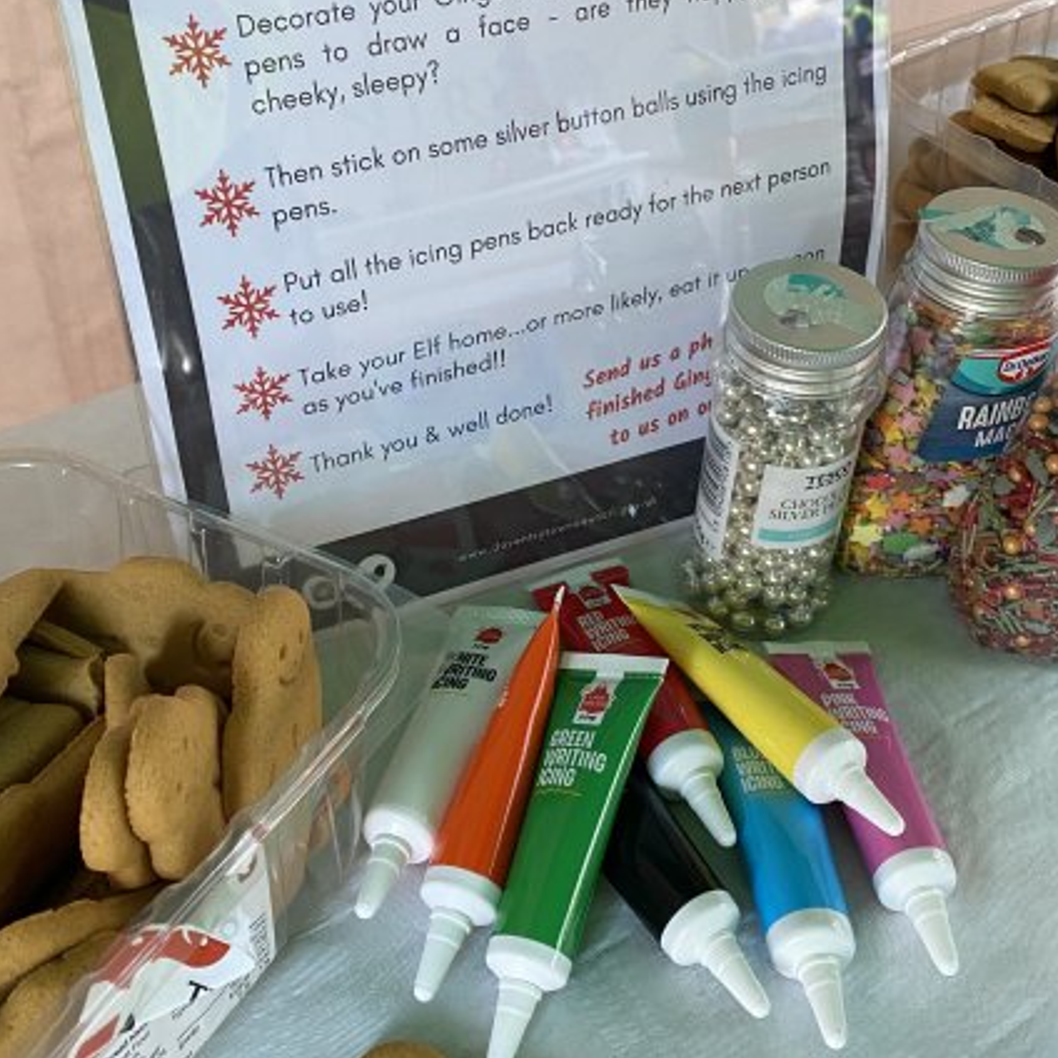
1. Estimate the distance from the camera to the orange icing pen at pixel (485, 814).
Options: 82.8 centimeters | 45.7 centimeters
45.7 centimeters
2. In three-dimensional space, how far apart are the spot at pixel (33, 784) and the green icing pen at pixel (567, 832)?
Options: 11.9 centimeters | 5.6 centimeters
11.9 centimeters
3. What's the distance from my viewpoint to the spot at pixel (867, 33)?
Options: 27.6 centimeters | 14.4 centimeters | 52.8 centimeters
52.8 centimeters
4. Give the depth of the blue icing pen at pixel (789, 877) relative to the camera.
Options: 179.8 centimeters | 113.5 centimeters | 45.3 centimeters | 71.7 centimeters
45.3 centimeters
5. How much distance separates the camera from the silver ball sprinkle jar at pixel (784, 442)?
Options: 93.0 centimeters | 340.7 centimeters | 178.0 centimeters | 48.6 centimeters
48.6 centimeters
6. how far away is the green icing pen at pixel (567, 832) from the camera in this shot
Options: 193.4 centimeters | 45.3 centimeters | 93.6 centimeters
45.3 centimeters
7. Tell me how far into the scene the spot at pixel (33, 784) sits, measured from the camera.
Options: 40.1 centimeters | 70.5 centimeters
40.1 centimeters
8. In this image, is the spot at pixel (76, 682) over 20 centimeters away from the camera?
Options: No | Yes
Yes
